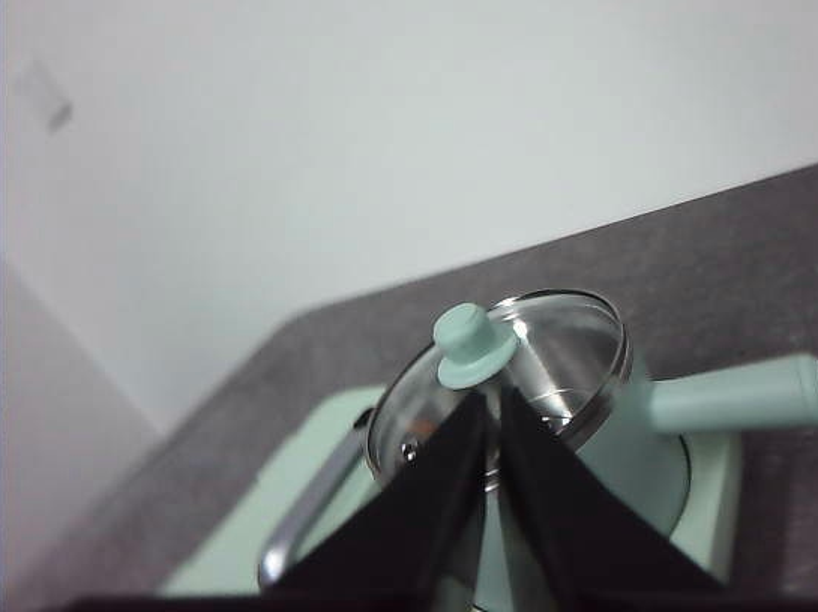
> Robot, how far are your fingertips from the small steamer seen at (659, 455) (cm)? Return JSON.
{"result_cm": 23.9}
